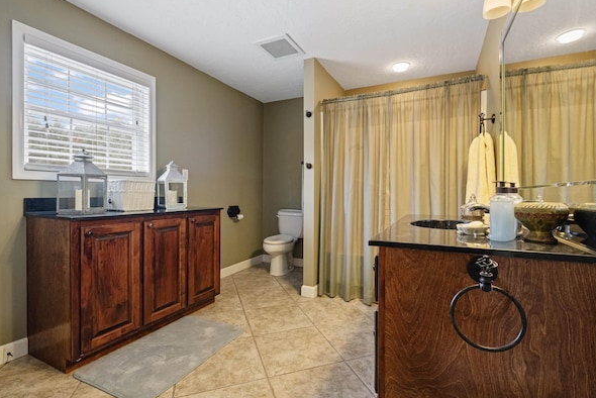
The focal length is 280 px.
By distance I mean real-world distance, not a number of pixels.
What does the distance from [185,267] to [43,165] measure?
1.17 meters

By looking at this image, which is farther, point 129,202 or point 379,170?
point 379,170

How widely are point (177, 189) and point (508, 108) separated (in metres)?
2.70

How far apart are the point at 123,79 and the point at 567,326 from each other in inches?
120

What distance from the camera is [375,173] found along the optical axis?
2662 mm

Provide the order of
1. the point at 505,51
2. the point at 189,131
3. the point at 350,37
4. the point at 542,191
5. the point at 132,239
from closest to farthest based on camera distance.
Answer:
1. the point at 542,191
2. the point at 505,51
3. the point at 132,239
4. the point at 350,37
5. the point at 189,131

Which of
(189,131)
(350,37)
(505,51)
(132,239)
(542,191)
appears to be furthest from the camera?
(189,131)

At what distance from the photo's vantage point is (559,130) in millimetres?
1021

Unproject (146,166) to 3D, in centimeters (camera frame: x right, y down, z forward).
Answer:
(-139, -30, 258)

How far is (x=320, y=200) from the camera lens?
286 cm

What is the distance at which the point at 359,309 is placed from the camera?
2481mm

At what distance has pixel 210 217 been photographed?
2.54 m

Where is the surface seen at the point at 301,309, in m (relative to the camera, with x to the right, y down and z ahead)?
(0.03, 1.00, 2.48)

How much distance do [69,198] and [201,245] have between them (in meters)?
0.97

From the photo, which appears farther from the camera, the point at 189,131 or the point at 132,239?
the point at 189,131

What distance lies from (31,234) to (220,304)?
4.83ft

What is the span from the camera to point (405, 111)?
253 centimetres

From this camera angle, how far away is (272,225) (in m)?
4.15

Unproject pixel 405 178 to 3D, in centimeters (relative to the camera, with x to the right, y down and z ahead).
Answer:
(100, -19, 255)

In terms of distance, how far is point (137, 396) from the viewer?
4.65 ft

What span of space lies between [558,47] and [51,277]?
273cm

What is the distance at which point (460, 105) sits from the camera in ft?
7.55

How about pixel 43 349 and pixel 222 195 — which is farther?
pixel 222 195
